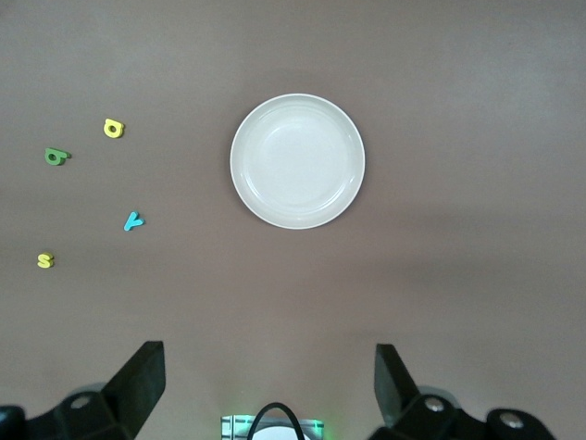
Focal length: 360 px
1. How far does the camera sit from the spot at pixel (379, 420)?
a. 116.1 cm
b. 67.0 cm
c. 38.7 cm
b. 67.0 cm
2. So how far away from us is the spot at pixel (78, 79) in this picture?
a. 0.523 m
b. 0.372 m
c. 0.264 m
a. 0.523 m
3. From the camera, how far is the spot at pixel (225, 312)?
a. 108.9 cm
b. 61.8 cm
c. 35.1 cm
b. 61.8 cm
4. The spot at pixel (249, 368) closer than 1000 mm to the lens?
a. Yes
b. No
a. Yes
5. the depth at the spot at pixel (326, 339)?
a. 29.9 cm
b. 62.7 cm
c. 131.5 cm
b. 62.7 cm
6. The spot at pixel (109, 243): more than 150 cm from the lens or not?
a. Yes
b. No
b. No
